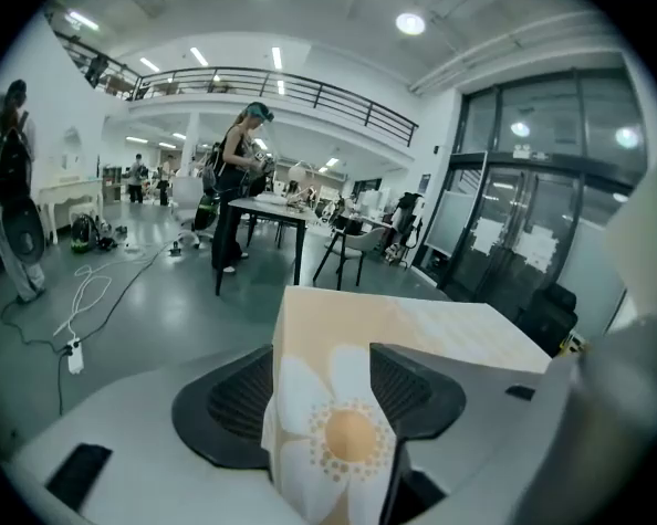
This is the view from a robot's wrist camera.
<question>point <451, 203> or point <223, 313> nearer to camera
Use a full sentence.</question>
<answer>In this photo, of point <451, 203> and point <223, 313>, the one closer to the camera is point <223, 313>.</answer>
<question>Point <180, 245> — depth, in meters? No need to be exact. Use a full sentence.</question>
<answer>The picture puts point <180, 245> at a depth of 1.6 m.</answer>
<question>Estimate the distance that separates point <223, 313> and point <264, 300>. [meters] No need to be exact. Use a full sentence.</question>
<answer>The distance from point <223, 313> to point <264, 300> is 0.3 m.</answer>
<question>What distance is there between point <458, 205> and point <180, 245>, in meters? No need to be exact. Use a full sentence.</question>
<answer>distance from point <458, 205> to point <180, 245> is roughly 4.6 m</answer>
